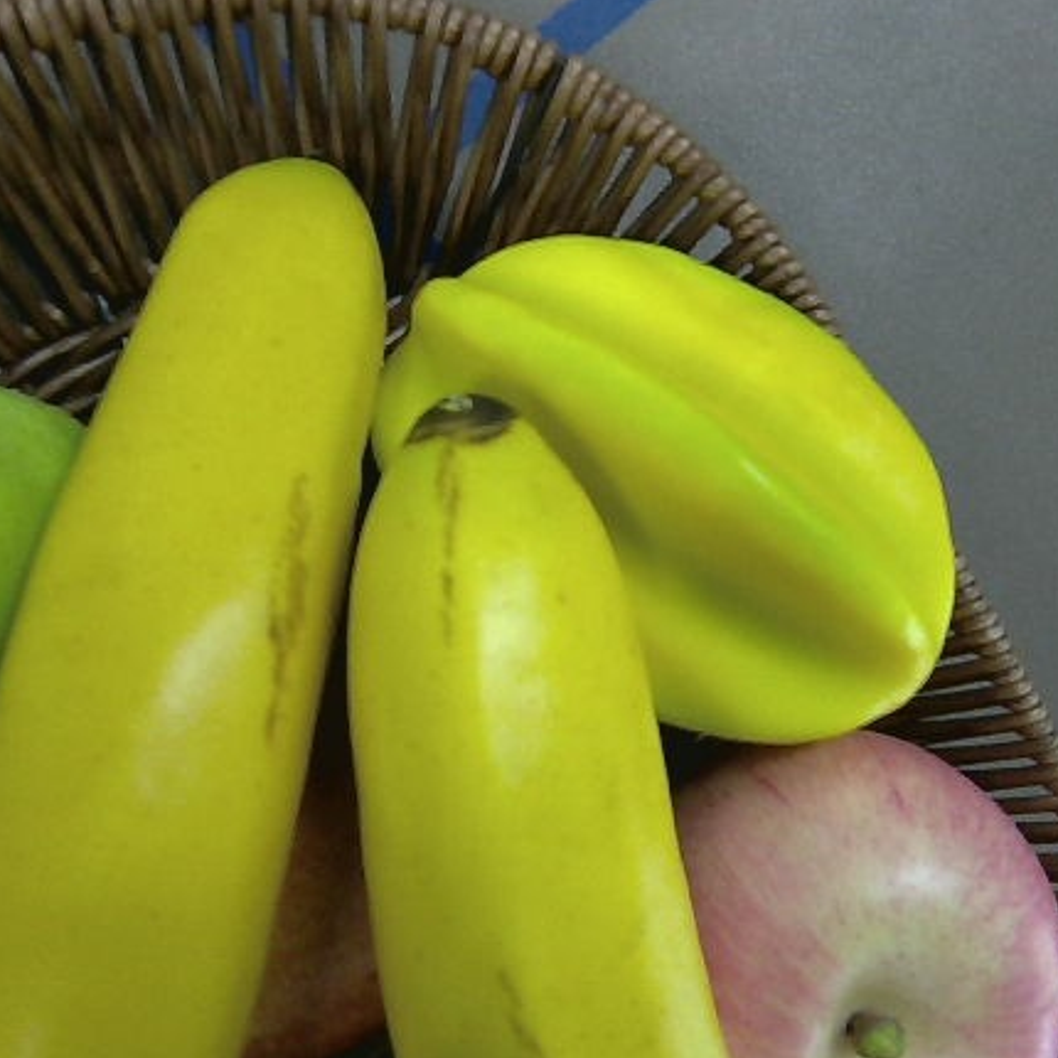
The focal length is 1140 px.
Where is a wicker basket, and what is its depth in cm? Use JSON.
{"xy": [33, 134], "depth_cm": 19.4}
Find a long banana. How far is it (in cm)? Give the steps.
Location: (552, 1019)
Endpoints: (362, 837), (664, 766)
Span in the image = √((664 − 362)² + (837 − 766)²) = 310 px
Actual span ≈ 3.9 cm
Depth = focal length × actual span ÷ span in the image = 1140 × 3.9 ÷ 310 = 14.3 cm
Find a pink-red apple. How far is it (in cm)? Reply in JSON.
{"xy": [879, 921], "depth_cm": 17.3}
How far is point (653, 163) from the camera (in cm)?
20.5
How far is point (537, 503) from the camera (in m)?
0.151
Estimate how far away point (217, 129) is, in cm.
20.4
